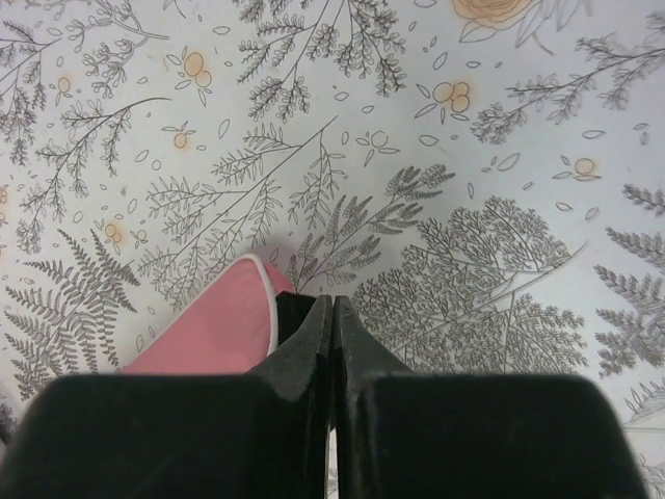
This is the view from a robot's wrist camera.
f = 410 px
Input: Could you work out the distance between point (86, 128) and point (558, 197)? (Unit: mm) Roughly is fine.
Output: 271 millimetres
Input: How far is point (592, 361) away from point (230, 102)? (Unit: mm) Roughly is fine.
Output: 228 millimetres
Input: If I'm looking through this camera, how far away is point (230, 102)? (Unit: mm) Roughly is fine.
Output: 222 millimetres
Input: From this vantage point, how far off is point (558, 197)? (Unit: mm) Roughly is fine.
Output: 186 millimetres
